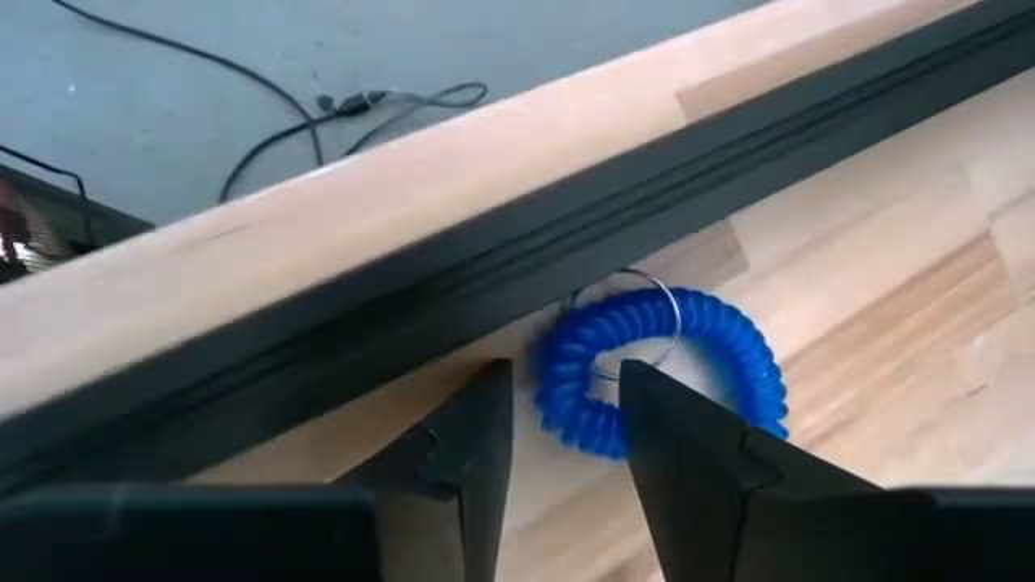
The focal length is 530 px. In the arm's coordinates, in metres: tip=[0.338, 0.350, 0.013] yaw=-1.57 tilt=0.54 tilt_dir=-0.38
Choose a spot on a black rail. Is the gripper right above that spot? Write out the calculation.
Black rail: pixel (485, 275)
Spot straight below the gripper: (570, 386)
Gap right in the picture ≈ -0.020 m
Gap up in the picture ≈ 0.020 m
Picture right, in the arm's axes = (cos(yaw), sin(yaw)) = (cos(-1.57), sin(-1.57)) = (0.001, -1.000)
Picture up, in the arm's axes = (-sin(yaw), cos(yaw)) = (1.000, 0.001)
Move = gap right · picture right + gap up · picture up = -0.020 · (0.001, -1.000) + 0.020 · (1.000, 0.001) = (0.020, 0.020) m
Target = tip + move = (0.338, 0.350) + (0.020, 0.020) = (0.358, 0.370) m
Length of the move = √(0.020² + 0.020²) = 0.028 m
Lined up (within 0.02 m)? 0.028 ≥ 0.02, so no
